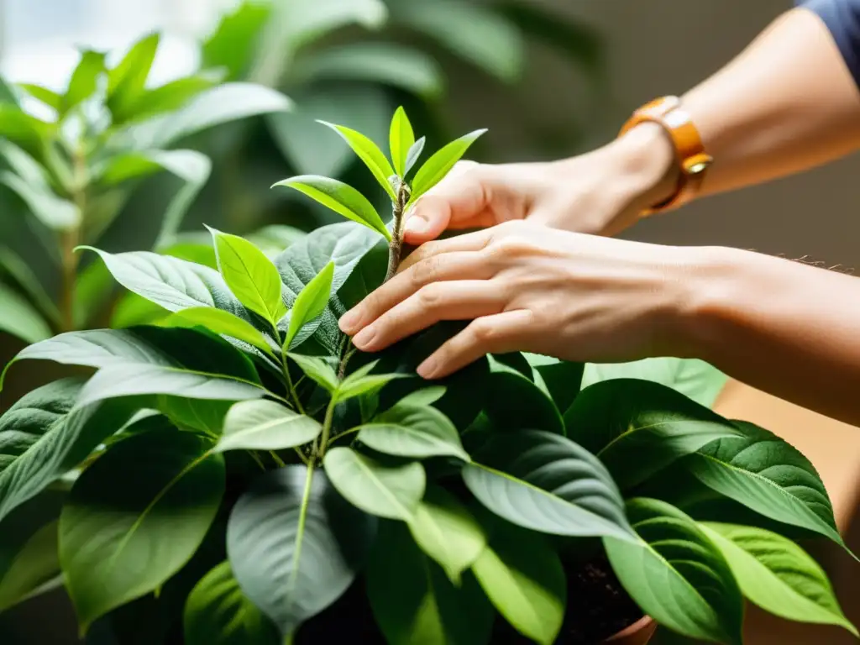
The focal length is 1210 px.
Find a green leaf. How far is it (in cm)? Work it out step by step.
Pixel: (137, 518)
Edges: (73, 603), (199, 436)
Size in pixels = sqrt((199 - 73)**2 + (603 - 436)**2) = 209 px
True size ~ 10.0 cm
Depth = focal length * true size / size in pixels = 1210 * 10.0 / 209 = 57.9 cm
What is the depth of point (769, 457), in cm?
65.2
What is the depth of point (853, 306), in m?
0.69
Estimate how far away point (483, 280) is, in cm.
68.9
